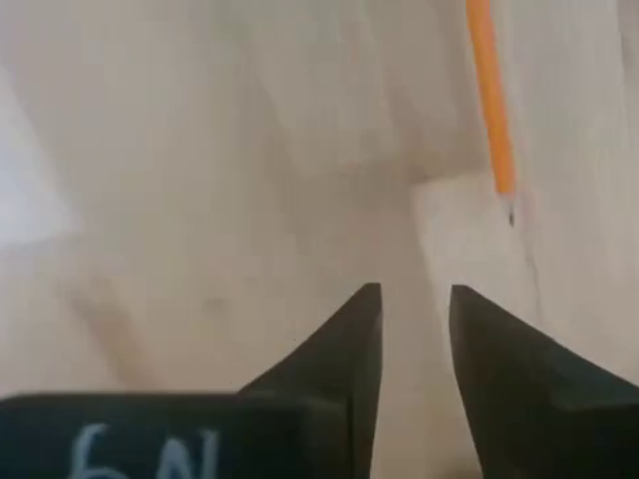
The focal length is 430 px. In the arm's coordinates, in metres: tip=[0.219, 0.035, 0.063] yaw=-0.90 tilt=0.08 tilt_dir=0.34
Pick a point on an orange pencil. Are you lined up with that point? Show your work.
Orange pencil: at (479, 20)
Spot straight below the gripper: (399, 234)
Offset right in the picture ≈ 0.028 m
Offset up in the picture ≈ 0.081 m
Picture right, in the arm's axes = (cos(yaw), sin(yaw)) = (cos(-0.90), sin(-0.90)) = (0.622, -0.783)
Picture up, in the arm's axes = (-sin(yaw), cos(yaw)) = (0.783, 0.622)
Move = offset right × picture right + offset up × picture up = 0.028 × (0.622, -0.783) + 0.081 × (0.783, 0.622) = (0.081, 0.028) m
Goal = tip + move = (0.219, 0.035) + (0.081, 0.028) = (0.300, 0.063) m
Length of the move = √(0.081² + 0.028²) = 0.086 m
Lined up (within 0.02 m)? 0.086 ≥ 0.02, so no
